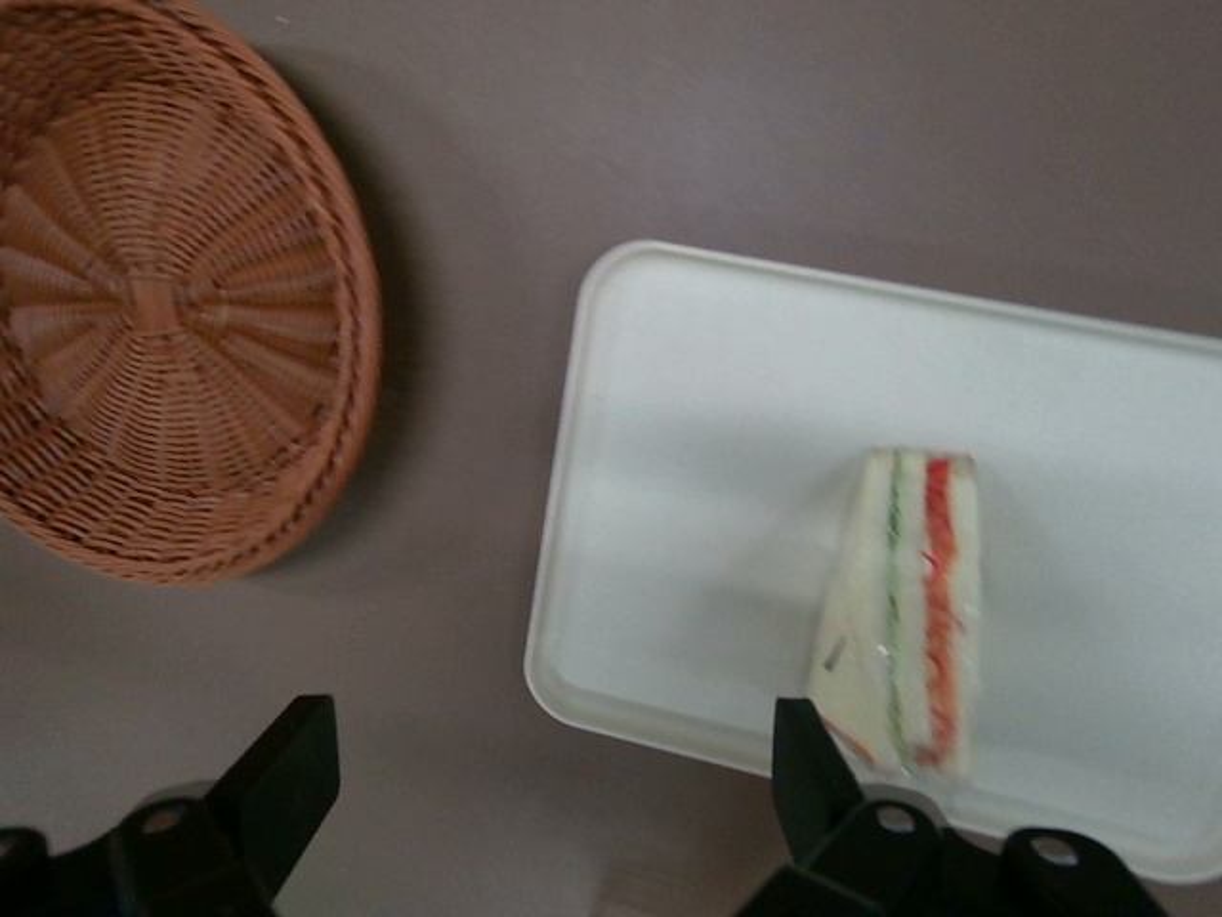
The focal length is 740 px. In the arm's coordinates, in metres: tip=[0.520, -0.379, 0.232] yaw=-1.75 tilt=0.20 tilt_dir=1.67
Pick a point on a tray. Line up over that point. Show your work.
Tray: at (688, 423)
Where the gripper would land: (675, 473)
Offset right in the image ≈ 0.006 m
Offset up in the image ≈ 0.027 m
Image right, in the arm's axes = (cos(yaw), sin(yaw)) = (cos(-1.75), sin(-1.75)) = (-0.178, -0.984)
Image up, in the arm's axes = (-sin(yaw), cos(yaw)) = (0.984, -0.178)
Move = offset right × image right + offset up × image up = 0.006 × (-0.178, -0.984) + 0.027 × (0.984, -0.178) = (0.025, -0.011) m
Goal = tip + move = (0.520, -0.379) + (0.025, -0.011) = (0.545, -0.390) m
Length of the move = √(0.025² + (-0.011)²) = 0.027 m
Lined up before the move (within 0.02 m)? 0.027 ≥ 0.02, so no
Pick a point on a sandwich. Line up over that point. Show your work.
Sandwich: at (902, 608)
Where the gripper would land: (675, 473)
Offset right in the image ≈ 0.115 m
Offset up in the image ≈ -0.063 m
Image right, in the arm's axes = (cos(yaw), sin(yaw)) = (cos(-1.75), sin(-1.75)) = (-0.178, -0.984)
Image up, in the arm's axes = (-sin(yaw), cos(yaw)) = (0.984, -0.178)
Move = offset right × image right + offset up × image up = 0.115 × (-0.178, -0.984) + (-0.063) × (0.984, -0.178) = (-0.082, -0.102) m
Goal = tip + move = (0.520, -0.379) + (-0.082, -0.102) = (0.438, -0.481) m
Length of the move = √((-0.082)² + (-0.102)²) = 0.131 m
Lined up before the move (within 0.02 m)? 0.131 ≥ 0.02, so no
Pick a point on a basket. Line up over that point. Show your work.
Basket: at (165, 308)
Where the gripper would land: (675, 473)
Offset right in the image ≈ -0.278 m
Offset up in the image ≈ 0.087 m
Image right, in the arm's axes = (cos(yaw), sin(yaw)) = (cos(-1.75), sin(-1.75)) = (-0.178, -0.984)
Image up, in the arm's axes = (-sin(yaw), cos(yaw)) = (0.984, -0.178)
Move = offset right × image right + offset up × image up = -0.278 × (-0.178, -0.984) + 0.087 × (0.984, -0.178) = (0.135, 0.258) m
Goal = tip + move = (0.520, -0.379) + (0.135, 0.258) = (0.655, -0.121) m
Length of the move = √(0.135² + 0.258²) = 0.291 m
Lined up before the move (within 0.02 m)? 0.291 ≥ 0.02, so no
